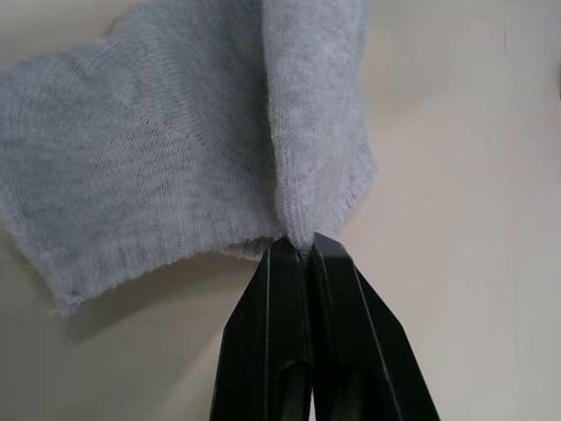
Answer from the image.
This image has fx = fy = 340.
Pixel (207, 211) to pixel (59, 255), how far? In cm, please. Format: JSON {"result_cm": 3.7}
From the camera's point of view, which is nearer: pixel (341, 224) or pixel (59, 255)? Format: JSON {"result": "pixel (59, 255)"}
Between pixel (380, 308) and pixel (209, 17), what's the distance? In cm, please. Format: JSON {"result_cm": 10.8}
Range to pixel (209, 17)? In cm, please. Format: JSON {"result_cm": 11.7}
